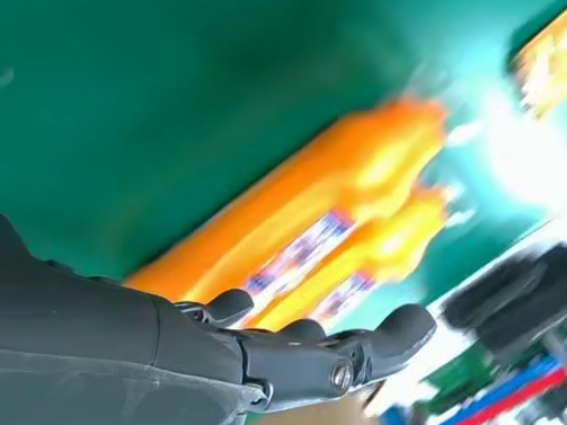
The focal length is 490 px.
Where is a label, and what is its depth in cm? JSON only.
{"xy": [289, 267], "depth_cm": 34.4}
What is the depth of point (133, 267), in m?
0.377
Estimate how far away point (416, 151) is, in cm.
33.6
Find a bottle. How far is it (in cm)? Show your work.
Position in the image: (342, 184)
Edges: (269, 175), (327, 253)
Span in pixels = √((327 - 269)² + (253 - 175)²) = 97 px
Physical span ≈ 6.9 cm
Distance = focal length · physical span / span in pixels = 490 · 6.9 / 97 = 34.9 cm
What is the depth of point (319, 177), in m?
0.326
